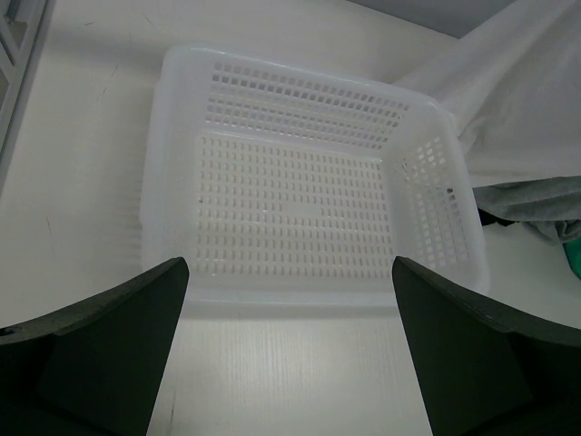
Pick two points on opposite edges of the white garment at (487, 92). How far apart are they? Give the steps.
Physical size ~ 21.2 cm
Edge pixels: (487, 21), (487, 184)
Size in the image = 184 - 21 = 163 px
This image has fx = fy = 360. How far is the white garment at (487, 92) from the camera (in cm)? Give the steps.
Depth = focal length * physical size / size in the image = 360 * 21.2 / 163 = 46.8 cm
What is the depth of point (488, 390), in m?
0.078
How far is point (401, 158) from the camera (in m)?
0.493
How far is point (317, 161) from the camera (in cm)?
47.9
